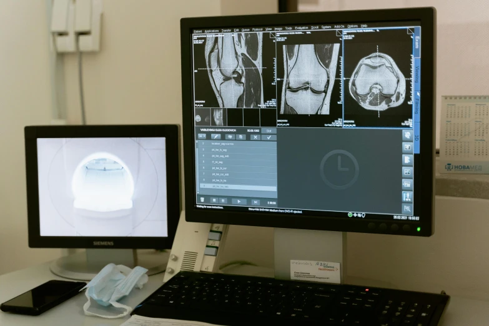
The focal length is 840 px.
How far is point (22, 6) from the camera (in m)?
1.853
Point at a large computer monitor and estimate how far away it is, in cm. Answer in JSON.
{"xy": [311, 120], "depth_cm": 132.3}
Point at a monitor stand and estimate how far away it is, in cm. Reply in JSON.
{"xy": [105, 258], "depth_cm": 156.6}
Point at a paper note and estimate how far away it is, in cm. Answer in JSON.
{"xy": [315, 271], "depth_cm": 136.8}
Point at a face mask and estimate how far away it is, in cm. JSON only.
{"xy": [113, 287], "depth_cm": 137.8}
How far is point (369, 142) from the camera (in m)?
1.297
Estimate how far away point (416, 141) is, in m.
1.275
